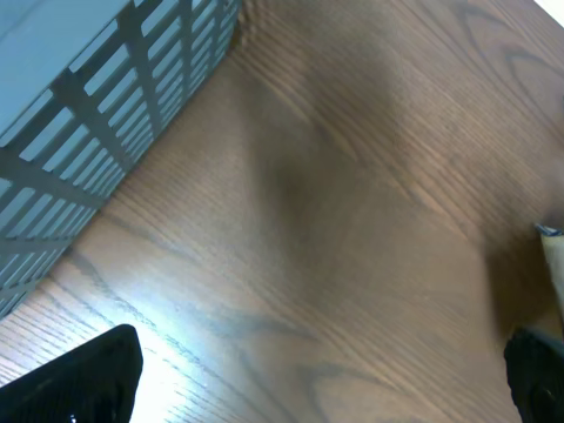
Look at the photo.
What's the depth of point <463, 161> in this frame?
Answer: 43.3 centimeters
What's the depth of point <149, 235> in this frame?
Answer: 36.7 centimeters
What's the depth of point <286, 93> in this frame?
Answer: 40.7 centimeters
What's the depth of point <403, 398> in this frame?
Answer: 38.7 centimeters
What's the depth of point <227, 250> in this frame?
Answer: 37.7 centimeters
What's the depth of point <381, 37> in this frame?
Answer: 43.5 centimeters
